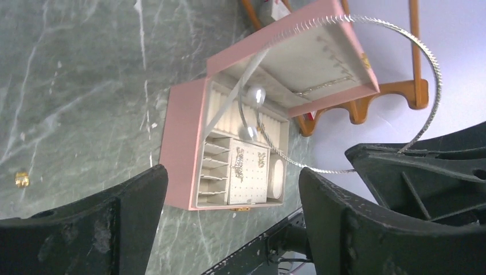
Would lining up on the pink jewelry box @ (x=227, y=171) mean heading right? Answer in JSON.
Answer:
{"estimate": false}
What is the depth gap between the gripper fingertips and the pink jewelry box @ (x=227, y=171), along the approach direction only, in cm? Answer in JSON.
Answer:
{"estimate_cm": 10.9}
